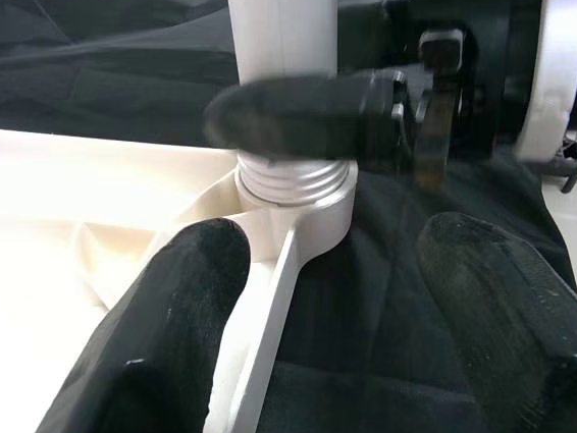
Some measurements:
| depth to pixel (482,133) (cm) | 12.0 |
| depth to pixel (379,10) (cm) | 13.9 |
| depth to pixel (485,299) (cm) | 6.8 |
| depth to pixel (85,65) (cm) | 36.8 |
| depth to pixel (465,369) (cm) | 7.4 |
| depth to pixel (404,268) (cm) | 19.3 |
